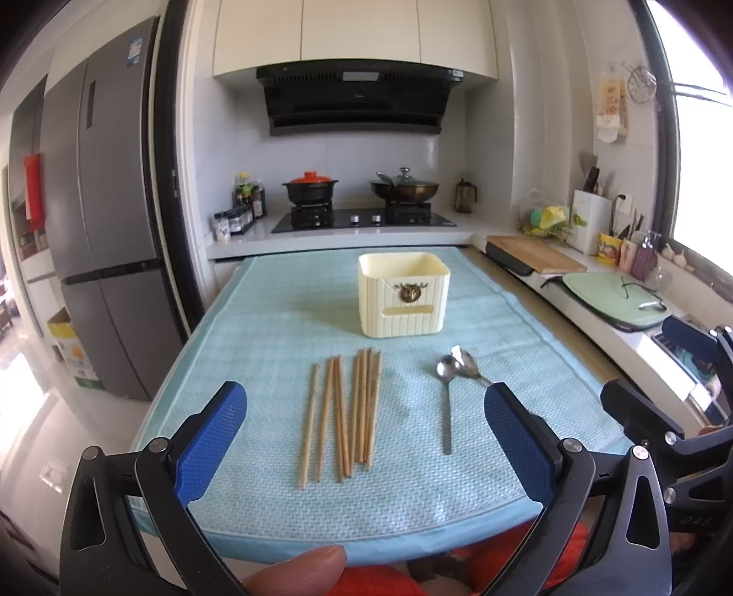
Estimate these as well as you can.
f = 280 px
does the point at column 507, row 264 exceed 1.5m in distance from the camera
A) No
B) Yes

A

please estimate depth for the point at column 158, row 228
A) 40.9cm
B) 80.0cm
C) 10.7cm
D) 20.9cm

B

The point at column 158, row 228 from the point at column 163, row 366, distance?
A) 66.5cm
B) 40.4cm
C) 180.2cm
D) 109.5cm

A

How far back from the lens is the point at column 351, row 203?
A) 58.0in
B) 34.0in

A

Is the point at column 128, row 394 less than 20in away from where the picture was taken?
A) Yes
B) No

B

